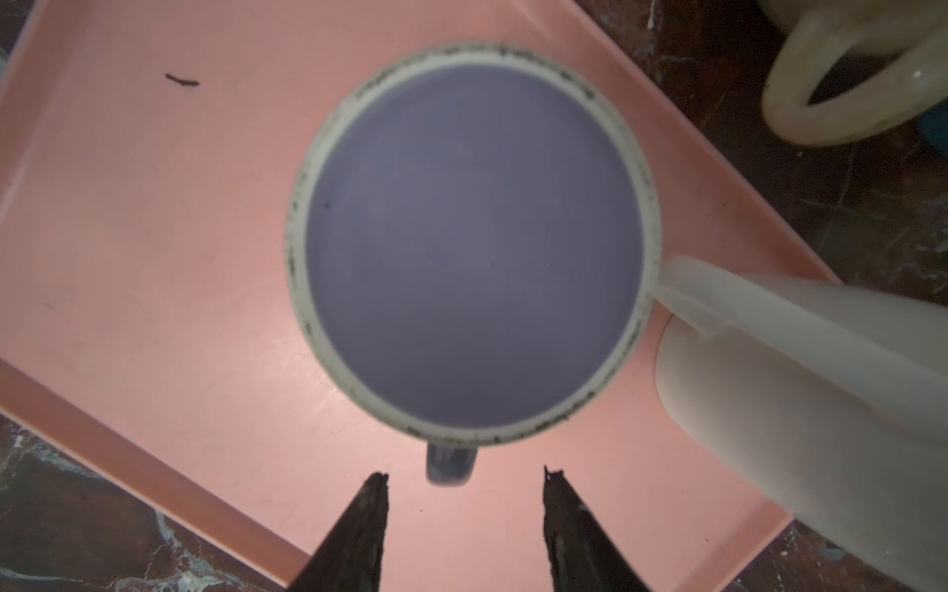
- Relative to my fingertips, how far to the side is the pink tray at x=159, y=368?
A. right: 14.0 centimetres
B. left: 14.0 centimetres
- B
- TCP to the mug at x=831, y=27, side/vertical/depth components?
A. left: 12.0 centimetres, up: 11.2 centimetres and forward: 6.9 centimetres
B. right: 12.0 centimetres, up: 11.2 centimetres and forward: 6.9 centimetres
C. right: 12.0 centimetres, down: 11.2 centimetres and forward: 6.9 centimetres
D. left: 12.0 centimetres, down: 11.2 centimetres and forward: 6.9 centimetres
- B
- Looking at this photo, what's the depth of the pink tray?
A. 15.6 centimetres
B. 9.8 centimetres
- A
